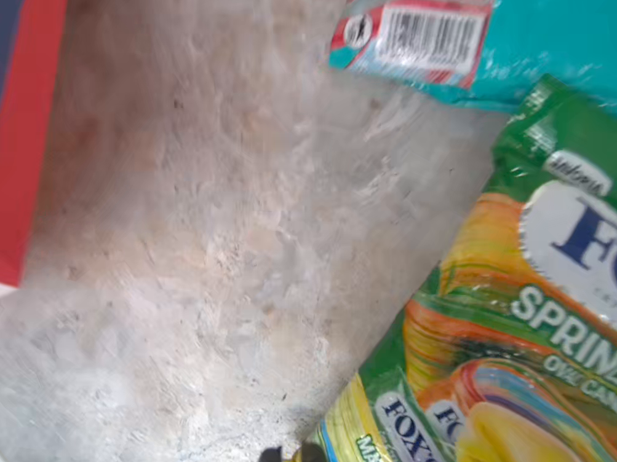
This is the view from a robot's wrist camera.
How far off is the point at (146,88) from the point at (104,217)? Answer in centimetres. roughly 6.1 cm
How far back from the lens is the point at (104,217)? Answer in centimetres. roughly 19.3 cm
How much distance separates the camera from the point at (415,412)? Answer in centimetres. roughly 14.2 cm
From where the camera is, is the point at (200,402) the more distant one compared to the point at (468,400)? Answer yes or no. yes
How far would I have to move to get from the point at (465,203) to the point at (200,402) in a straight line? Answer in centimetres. roughly 14.0 cm
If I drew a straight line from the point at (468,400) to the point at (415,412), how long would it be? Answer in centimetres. roughly 1.8 cm
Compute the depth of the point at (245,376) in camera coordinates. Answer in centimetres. roughly 18.1 cm
